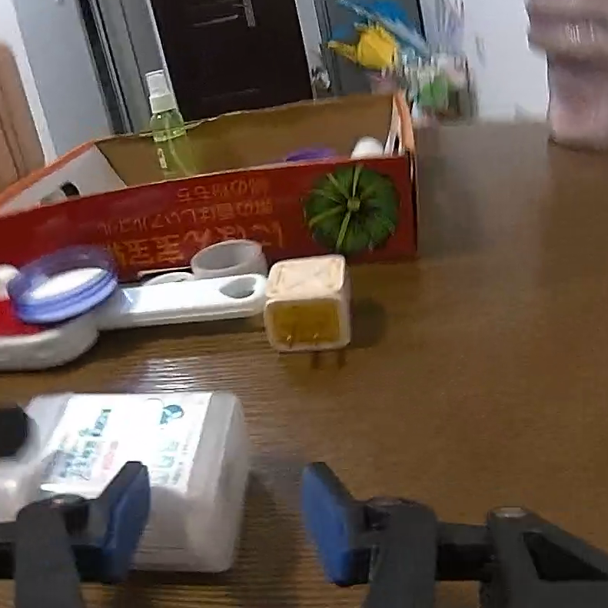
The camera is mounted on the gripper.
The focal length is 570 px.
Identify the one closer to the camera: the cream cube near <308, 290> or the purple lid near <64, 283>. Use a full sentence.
Between the cream cube near <308, 290> and the purple lid near <64, 283>, the one closer to the camera is the cream cube.

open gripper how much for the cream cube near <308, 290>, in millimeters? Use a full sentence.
Measured across, the cream cube near <308, 290> comes to 40 mm.

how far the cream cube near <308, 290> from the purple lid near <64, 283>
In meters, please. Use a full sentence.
As the crow flies, the cream cube near <308, 290> to the purple lid near <64, 283> is 0.144 m.

